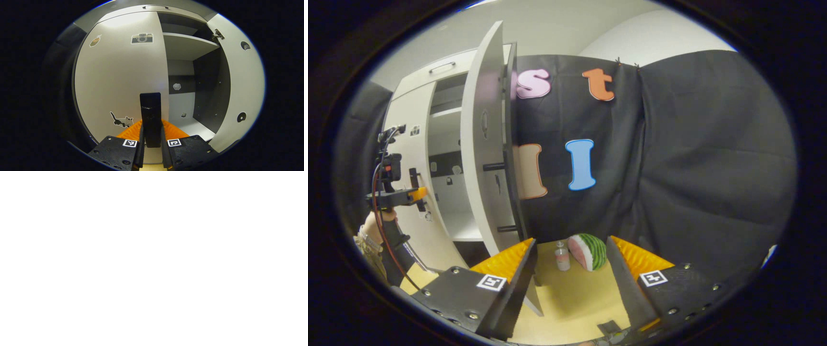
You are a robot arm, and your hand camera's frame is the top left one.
> What's nearer the camera in this picture, the cat sticker @ <121, 120> or the shelf @ <187, 44>? Answer in a sentence.
Of the cat sticker @ <121, 120> and the shelf @ <187, 44>, the one in front from the camera's view is the cat sticker.
> i need the depth for the small sticker @ <177, 86>
I need it in centimetres. Answer in a sentence.
The small sticker @ <177, 86> has a depth from the camera of 44.4 cm.
> Figure out whether the surface at <138, 110> or the surface at <206, 126> is nearer the camera. Answer in a sentence.
Of the two, the surface at <206, 126> and the surface at <138, 110>, the one nearest the camera is the surface at <138, 110>.
> What's the range from the camera to the surface at <212, 111> (centimetres)? Answer in a sentence.
The camera is separated from the surface at <212, 111> by 26.2 cm.
> What is the distance between the camera and the surface at <147, 107> (centimetres)? Answer in a sentence.
From where the picture was taken, the surface at <147, 107> is about 10.6 cm away.
> What's the depth of the surface at <195, 52> in this frame (centimetres)? Answer in a sentence.
From the lens, the surface at <195, 52> is about 28.8 cm away.
> Which is closer: the surface at <193, 93>, the surface at <141, 123>? Answer in a sentence.
Of the surface at <193, 93> and the surface at <141, 123>, the lower depth value goes to the surface at <141, 123>.
> Calculate the distance from the shelf @ <187, 44> to the cat sticker @ <121, 120>. I need it in centimetres. Answer in a sentence.
As the crow flies, the shelf @ <187, 44> to the cat sticker @ <121, 120> is 34.9 cm.
